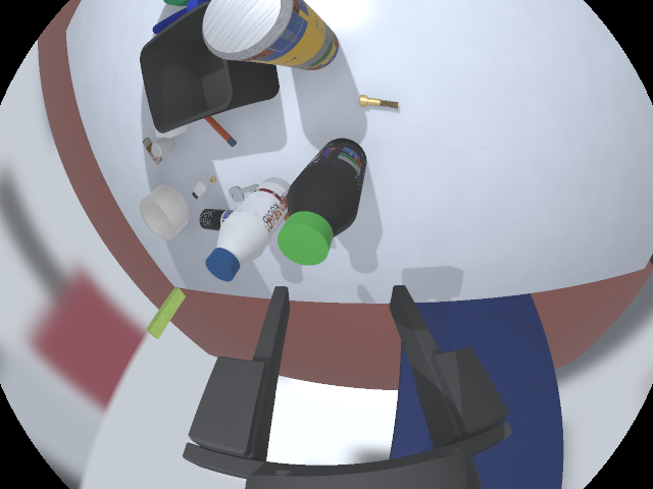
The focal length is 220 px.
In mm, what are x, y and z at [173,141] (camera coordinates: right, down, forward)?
(-227, -154, 249)

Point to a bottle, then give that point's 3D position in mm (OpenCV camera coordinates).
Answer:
[322, 202], at (-2, -25, 129)

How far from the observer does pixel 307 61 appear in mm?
126

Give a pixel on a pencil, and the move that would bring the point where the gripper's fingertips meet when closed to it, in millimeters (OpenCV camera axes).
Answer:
(220, 130), offset (-138, -169, 107)

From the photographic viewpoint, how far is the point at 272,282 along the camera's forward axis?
41.0cm

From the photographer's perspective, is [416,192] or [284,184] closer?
[416,192]

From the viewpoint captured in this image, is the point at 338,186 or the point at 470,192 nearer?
the point at 338,186

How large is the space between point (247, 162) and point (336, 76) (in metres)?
0.152

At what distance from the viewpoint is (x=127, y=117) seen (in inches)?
9.02

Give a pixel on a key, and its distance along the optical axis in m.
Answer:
[238,192], 0.287 m

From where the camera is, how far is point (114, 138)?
259 mm

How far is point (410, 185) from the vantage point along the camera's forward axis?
23.4 centimetres

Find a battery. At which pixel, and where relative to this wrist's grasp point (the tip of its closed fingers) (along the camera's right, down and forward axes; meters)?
(213,218), offset (-0.174, -0.068, 0.177)

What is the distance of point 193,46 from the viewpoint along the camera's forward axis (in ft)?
0.477

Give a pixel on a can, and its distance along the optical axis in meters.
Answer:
(269, 33), 0.065 meters

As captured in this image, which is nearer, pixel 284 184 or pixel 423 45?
pixel 423 45

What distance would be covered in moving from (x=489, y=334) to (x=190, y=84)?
1.391 metres

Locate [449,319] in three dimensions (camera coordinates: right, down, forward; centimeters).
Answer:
(66.8, 40.7, 102.5)

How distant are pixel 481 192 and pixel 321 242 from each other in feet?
0.714

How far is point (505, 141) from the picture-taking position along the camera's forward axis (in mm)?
166

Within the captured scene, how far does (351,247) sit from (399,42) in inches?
10.34

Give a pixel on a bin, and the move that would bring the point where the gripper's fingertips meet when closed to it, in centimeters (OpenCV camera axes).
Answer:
[198, 75], offset (-16.3, -23.3, 6.1)

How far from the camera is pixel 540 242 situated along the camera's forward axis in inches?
8.79
